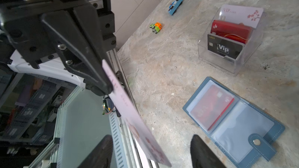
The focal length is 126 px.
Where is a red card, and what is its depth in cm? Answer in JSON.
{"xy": [210, 106], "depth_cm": 28.8}
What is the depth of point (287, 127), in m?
0.214
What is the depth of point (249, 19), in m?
0.266
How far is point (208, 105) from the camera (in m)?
0.293
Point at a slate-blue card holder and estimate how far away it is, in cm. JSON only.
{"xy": [234, 124], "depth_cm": 25.2}
